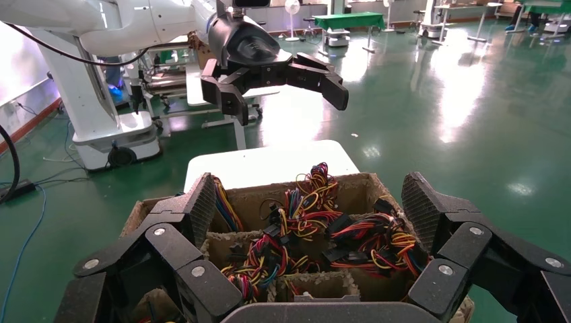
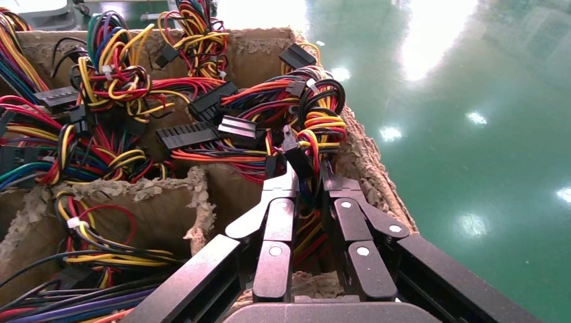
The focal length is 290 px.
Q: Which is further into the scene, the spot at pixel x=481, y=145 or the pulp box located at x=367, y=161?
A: Looking at the spot at pixel x=481, y=145 and the pulp box located at x=367, y=161, the one further back is the spot at pixel x=481, y=145.
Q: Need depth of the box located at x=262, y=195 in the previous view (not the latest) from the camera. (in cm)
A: The depth at the box located at x=262, y=195 in the previous view (not the latest) is 49 cm.
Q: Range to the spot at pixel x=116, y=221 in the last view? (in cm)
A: From where the picture was taken, the spot at pixel x=116, y=221 in the last view is about 19 cm away.
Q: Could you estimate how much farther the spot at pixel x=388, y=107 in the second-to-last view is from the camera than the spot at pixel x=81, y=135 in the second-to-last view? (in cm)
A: The distance from the camera to the spot at pixel x=388, y=107 in the second-to-last view minus the distance to the spot at pixel x=81, y=135 in the second-to-last view comes out to 103 cm.
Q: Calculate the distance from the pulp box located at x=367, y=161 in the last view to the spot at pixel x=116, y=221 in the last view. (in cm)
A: The vector from the pulp box located at x=367, y=161 in the last view to the spot at pixel x=116, y=221 in the last view has a length of 16 cm.
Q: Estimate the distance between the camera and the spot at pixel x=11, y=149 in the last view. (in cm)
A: The depth at the spot at pixel x=11, y=149 in the last view is 15 cm.
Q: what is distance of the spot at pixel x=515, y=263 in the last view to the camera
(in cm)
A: The picture puts the spot at pixel x=515, y=263 in the last view at a depth of 116 cm.
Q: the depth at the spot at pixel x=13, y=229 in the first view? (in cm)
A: The depth at the spot at pixel x=13, y=229 in the first view is 179 cm.
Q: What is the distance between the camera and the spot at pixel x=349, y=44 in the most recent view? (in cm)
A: The camera sees the spot at pixel x=349, y=44 in the most recent view at a depth of 232 cm.
